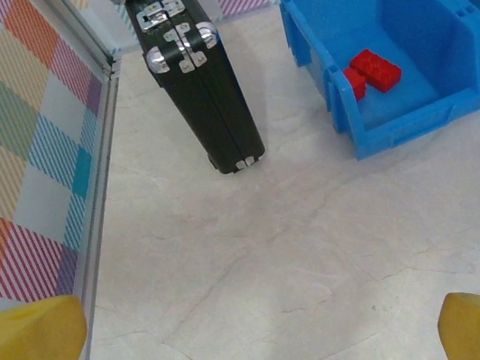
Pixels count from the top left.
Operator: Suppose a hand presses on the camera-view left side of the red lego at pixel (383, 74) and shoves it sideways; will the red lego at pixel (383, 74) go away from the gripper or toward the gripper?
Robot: away from the gripper
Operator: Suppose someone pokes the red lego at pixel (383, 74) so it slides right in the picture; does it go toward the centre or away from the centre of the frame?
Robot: away from the centre
